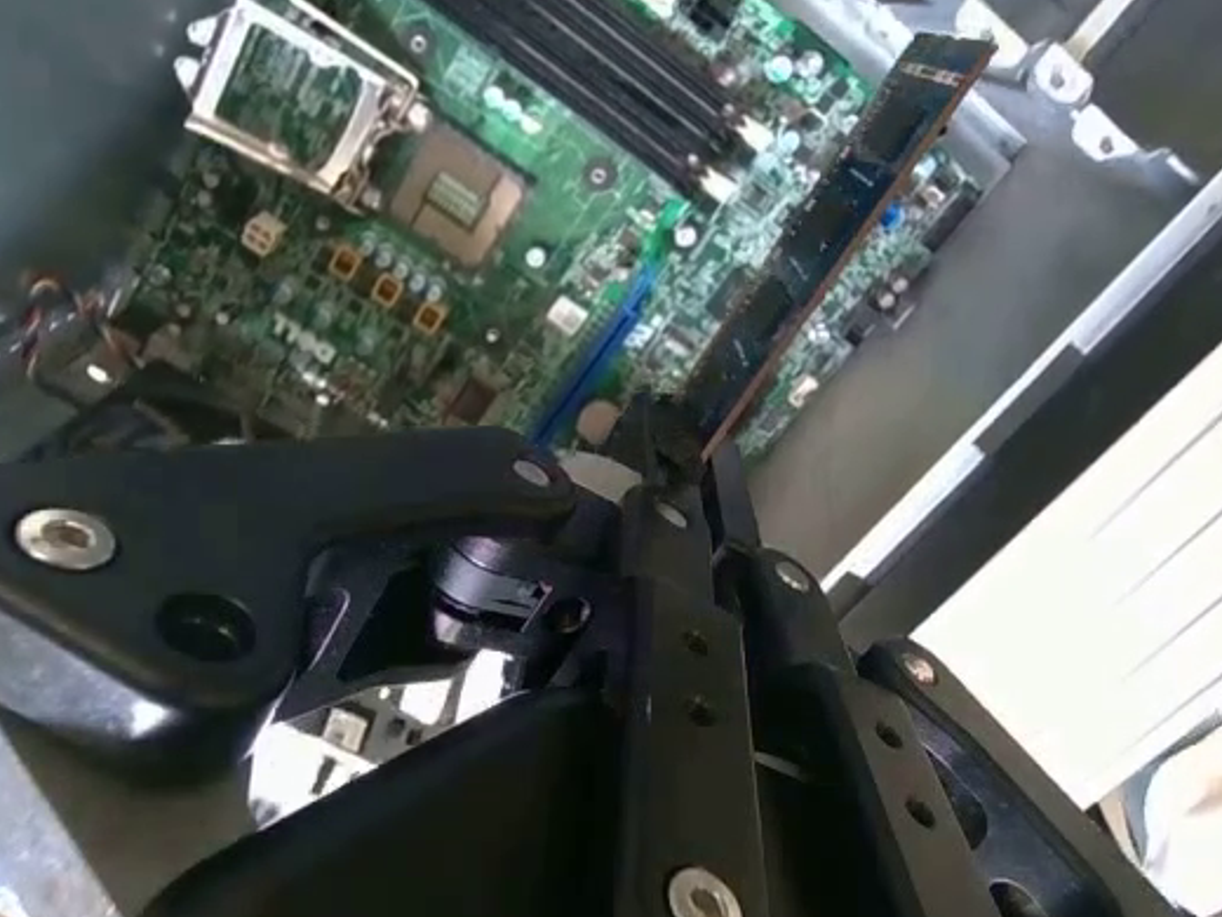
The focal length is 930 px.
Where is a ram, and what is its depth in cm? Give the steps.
Pixel: (842, 229)
Opposite edges: (695, 423), (956, 41)
Apparent span = √((956 − 695)² + (423 − 41)²) = 463 px
True span ≈ 7.0 cm
Distance from the camera = focal length × true span / apparent span = 930 × 7.0 / 463 = 14.1 cm
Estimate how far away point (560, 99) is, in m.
0.324
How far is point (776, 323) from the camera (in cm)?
14.8
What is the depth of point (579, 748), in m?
0.082
